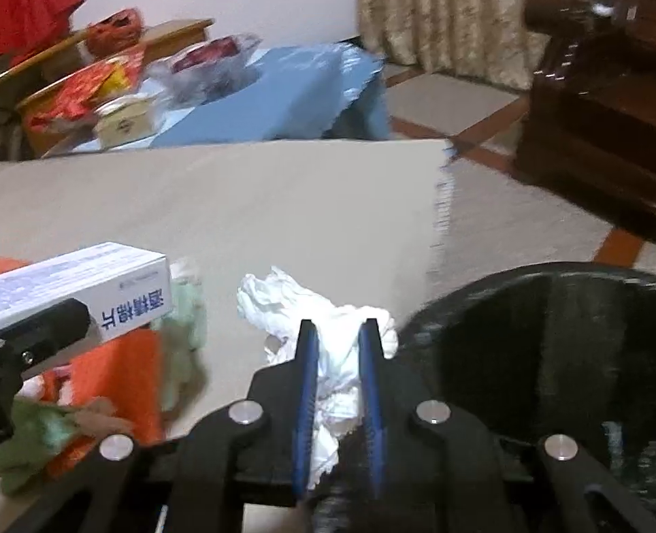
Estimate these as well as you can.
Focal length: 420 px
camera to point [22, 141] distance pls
129.2 centimeters

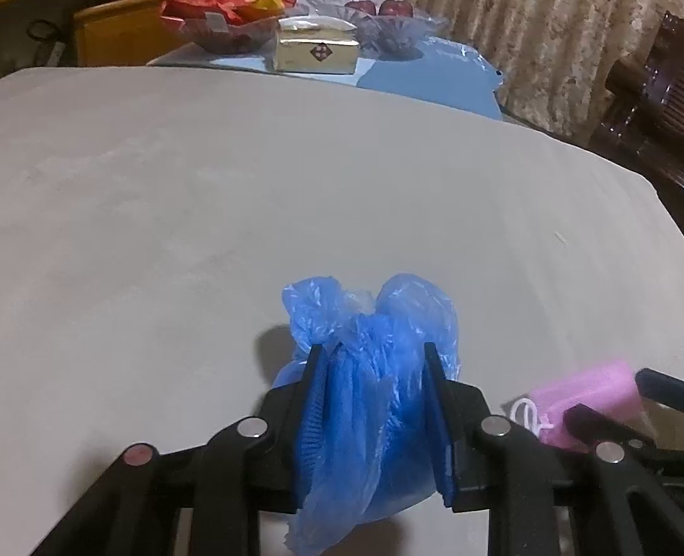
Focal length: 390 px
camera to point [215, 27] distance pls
44.7 centimeters

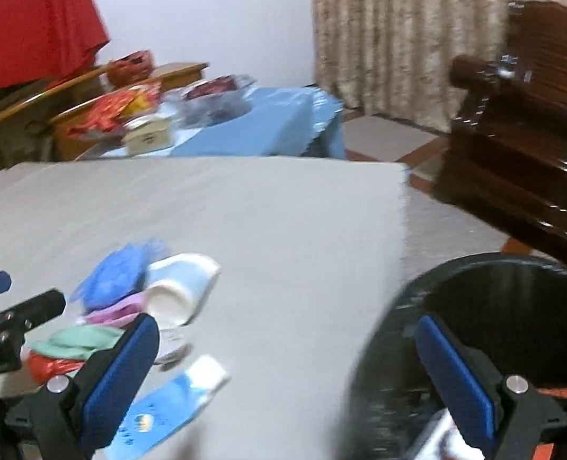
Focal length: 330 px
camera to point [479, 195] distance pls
111.8 centimeters

